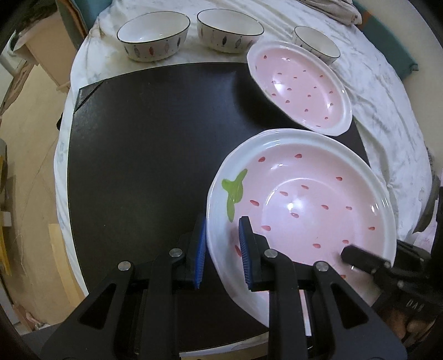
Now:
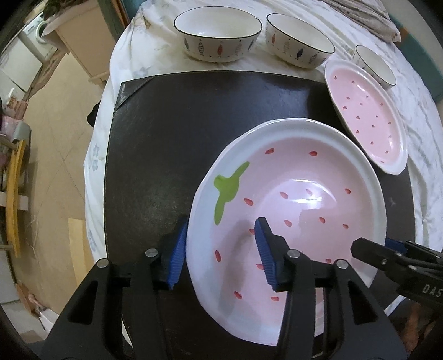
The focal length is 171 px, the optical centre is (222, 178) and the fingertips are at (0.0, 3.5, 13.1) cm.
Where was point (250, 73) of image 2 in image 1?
[180, 65]
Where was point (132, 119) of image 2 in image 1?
[88, 118]
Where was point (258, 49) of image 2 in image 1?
[192, 43]
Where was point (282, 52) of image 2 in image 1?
[210, 42]
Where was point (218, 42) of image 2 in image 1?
[149, 45]
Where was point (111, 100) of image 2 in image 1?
[72, 104]
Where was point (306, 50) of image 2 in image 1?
[229, 37]
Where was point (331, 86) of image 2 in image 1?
[253, 65]
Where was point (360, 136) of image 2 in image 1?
[291, 105]
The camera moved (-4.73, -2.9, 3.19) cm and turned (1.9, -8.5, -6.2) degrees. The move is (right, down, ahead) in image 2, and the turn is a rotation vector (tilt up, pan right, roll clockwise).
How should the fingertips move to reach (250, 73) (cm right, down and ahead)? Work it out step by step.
Match in image 1: (180, 65)
Lens distortion: too large to triangulate
Estimated depth ~ 18.1 cm
Right of the camera ~ 3.4 cm
Down from the camera ~ -12.9 cm
Offset = (right, down, depth) - fingertips = (3.4, -12.9, 18.1) - (0.0, 3.5, 13.1) = (3.4, -16.4, 5.0) cm
Would closing now pinch that exact spot? no
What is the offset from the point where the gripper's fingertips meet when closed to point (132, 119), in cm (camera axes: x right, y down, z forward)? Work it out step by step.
Match in image 1: (88, 118)
Lens distortion: too large to triangulate
Estimated depth ~ 15.8 cm
Right of the camera ~ -9.8 cm
Down from the camera ~ -6.3 cm
Offset = (right, down, depth) - fingertips = (-9.8, -6.3, 15.8) - (0.0, 3.5, 13.1) = (-9.8, -9.8, 2.7) cm
Would closing now pinch that exact spot? no
